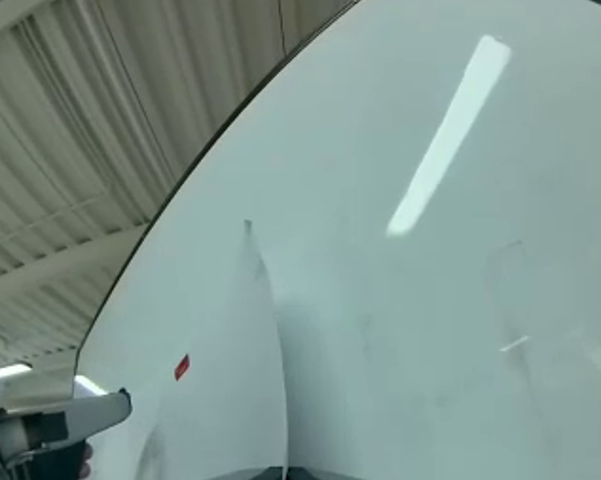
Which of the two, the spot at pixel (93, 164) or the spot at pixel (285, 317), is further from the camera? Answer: the spot at pixel (93, 164)
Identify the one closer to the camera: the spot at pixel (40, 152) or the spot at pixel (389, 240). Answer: the spot at pixel (389, 240)
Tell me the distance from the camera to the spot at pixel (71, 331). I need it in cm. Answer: about 264.7 cm
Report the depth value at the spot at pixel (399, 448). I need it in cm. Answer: about 9.3 cm
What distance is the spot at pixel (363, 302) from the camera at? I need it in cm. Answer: about 13.8 cm
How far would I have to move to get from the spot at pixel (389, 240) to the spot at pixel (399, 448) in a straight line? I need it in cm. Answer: about 9.8 cm
